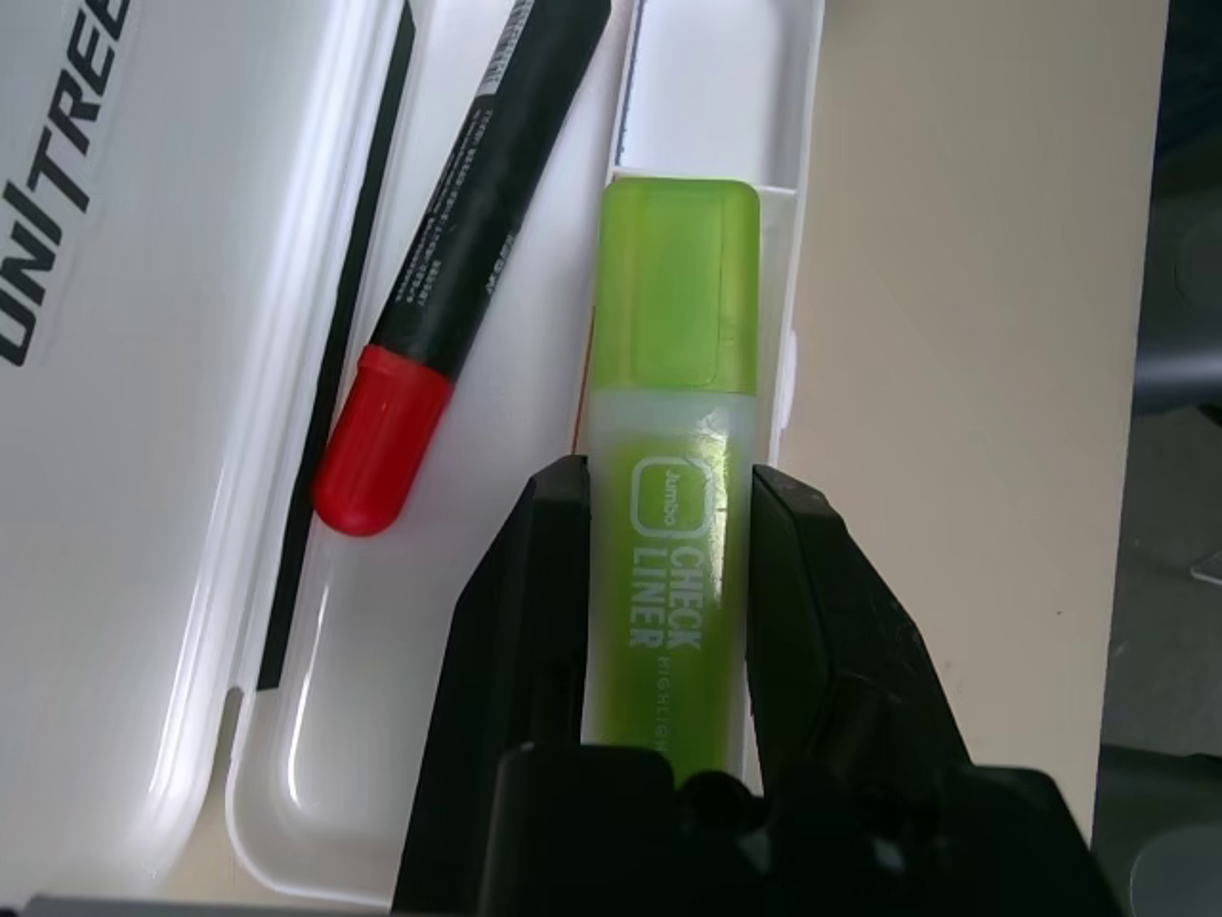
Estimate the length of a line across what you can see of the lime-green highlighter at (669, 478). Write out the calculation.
True size ≈ 2.3 cm
Edges: (591, 475), (749, 483)
Size in pixels = √((749 − 591)² + (483 − 475)²) = 158 px
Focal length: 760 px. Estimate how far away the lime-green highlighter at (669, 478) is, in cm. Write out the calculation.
Depth = focal length × true size ÷ size in pixels = 760 × 2.3 ÷ 158 = 11.1 cm
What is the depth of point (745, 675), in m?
0.108
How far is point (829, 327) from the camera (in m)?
0.151
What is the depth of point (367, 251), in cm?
14.9
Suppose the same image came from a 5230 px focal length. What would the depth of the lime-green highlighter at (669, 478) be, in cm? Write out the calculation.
Depth = focal length × true size ÷ size in pixels = 5230 × 2.3 ÷ 158 = 76.1 cm
